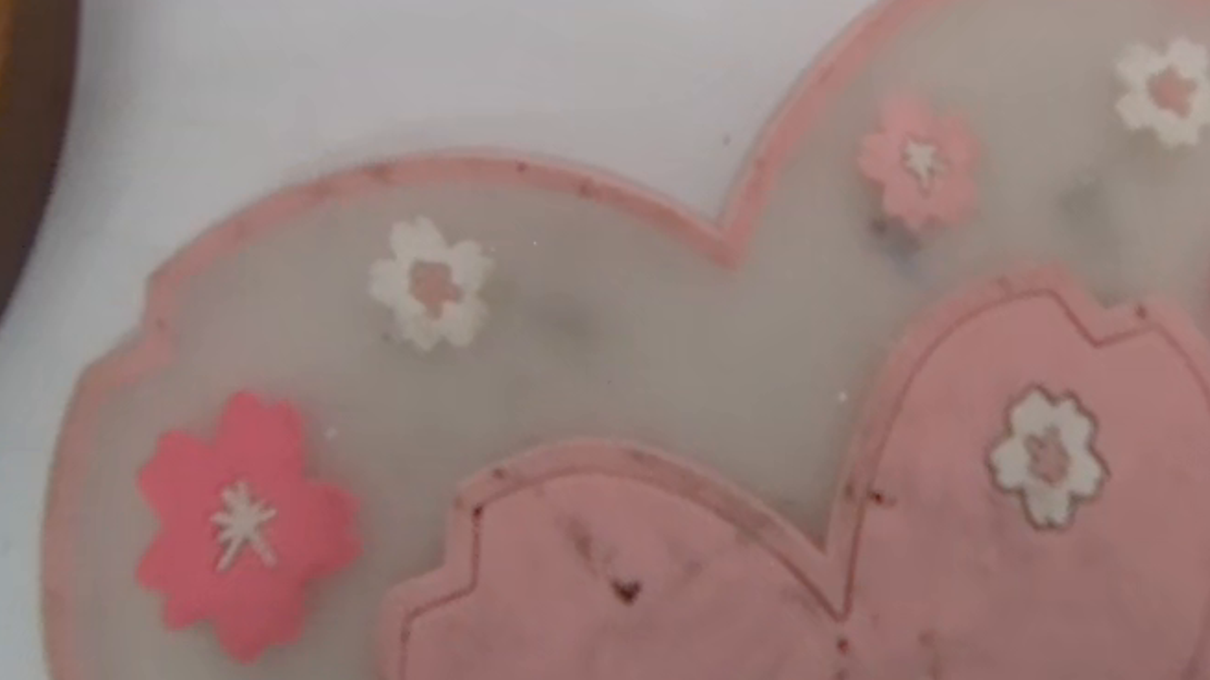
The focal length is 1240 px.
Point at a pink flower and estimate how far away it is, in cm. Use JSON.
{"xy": [250, 547], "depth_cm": 9.9}
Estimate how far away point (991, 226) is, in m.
0.107
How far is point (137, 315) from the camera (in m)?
0.100
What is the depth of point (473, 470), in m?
0.101
